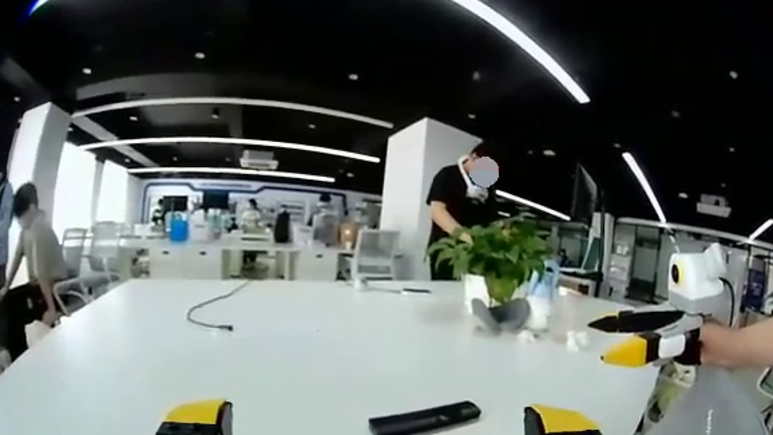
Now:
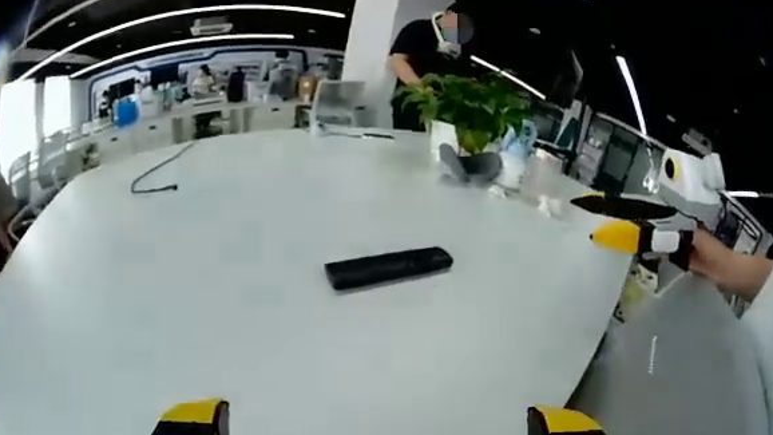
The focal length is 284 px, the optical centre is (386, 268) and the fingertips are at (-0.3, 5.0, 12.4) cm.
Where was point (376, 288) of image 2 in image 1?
out of view
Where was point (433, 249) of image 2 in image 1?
[464, 403]
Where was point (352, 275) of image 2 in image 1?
[393, 427]
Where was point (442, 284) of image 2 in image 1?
[472, 434]
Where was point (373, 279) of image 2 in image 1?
[411, 430]
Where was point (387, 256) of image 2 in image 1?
[423, 412]
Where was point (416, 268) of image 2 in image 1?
[449, 420]
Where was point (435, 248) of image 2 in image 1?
[465, 402]
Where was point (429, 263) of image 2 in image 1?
[460, 415]
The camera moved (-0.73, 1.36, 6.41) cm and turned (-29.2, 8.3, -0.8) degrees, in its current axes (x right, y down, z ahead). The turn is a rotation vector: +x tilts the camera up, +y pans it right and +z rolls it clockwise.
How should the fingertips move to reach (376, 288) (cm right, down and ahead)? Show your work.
In image 1: out of view, so can't triangulate
Depth: about 29.4 cm
Right of the camera = (x - centre x) * depth / focal length = (376 - 386) * 29.4 / 284 = -1.0 cm
Down from the camera = (y - centre y) * depth / focal length = (288 - 268) * 29.4 / 284 = 2.1 cm
From the fingertips = (right, down, depth) - fingertips = (-1.0, 2.1, 29.4) - (-0.3, 5.0, 12.4) = (-0.7, -2.9, 17.0) cm
Between the fingers? no
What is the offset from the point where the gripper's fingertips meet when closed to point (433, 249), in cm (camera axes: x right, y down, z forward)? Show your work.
In image 1: (464, 403)
Lens distortion: too large to triangulate
Depth: about 34.6 cm
Right of the camera: about 5.9 cm
Down from the camera: about -2.3 cm
From the fingertips = (right, down, depth) - fingertips = (5.9, -2.3, 34.6) - (-0.3, 5.0, 12.4) = (6.2, -7.3, 22.2) cm
Between the fingers? no
